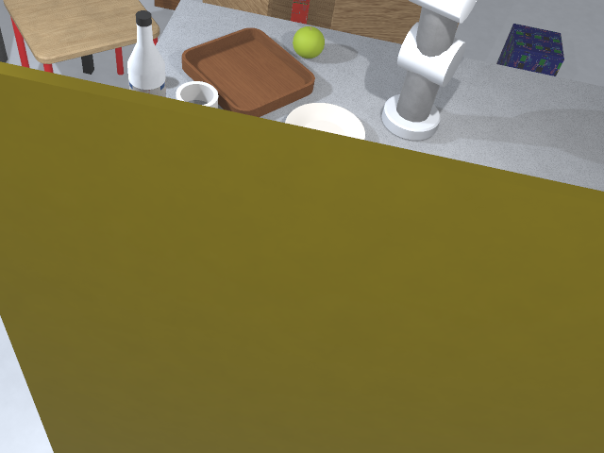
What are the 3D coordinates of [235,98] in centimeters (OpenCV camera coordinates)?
(-16.1, -30.8, 163.4)

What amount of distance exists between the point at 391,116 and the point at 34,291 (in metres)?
0.91

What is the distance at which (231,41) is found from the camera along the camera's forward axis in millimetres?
1761

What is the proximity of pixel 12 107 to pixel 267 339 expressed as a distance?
0.52m

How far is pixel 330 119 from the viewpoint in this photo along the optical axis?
63.92 inches

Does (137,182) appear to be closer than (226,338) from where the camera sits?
Yes

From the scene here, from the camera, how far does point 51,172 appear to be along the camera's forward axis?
2.864 ft

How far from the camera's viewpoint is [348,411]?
122.3cm

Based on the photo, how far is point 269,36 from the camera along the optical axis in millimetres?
1820

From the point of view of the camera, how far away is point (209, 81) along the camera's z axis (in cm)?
161.5

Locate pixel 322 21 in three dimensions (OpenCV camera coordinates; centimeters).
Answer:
(7.5, -76.0, 251.3)

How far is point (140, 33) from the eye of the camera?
131.6 cm

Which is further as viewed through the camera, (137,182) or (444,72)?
(444,72)

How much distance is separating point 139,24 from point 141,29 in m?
0.01

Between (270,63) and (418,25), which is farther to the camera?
(270,63)

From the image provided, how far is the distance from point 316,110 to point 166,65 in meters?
0.40

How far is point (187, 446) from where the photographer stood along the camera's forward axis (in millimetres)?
1480
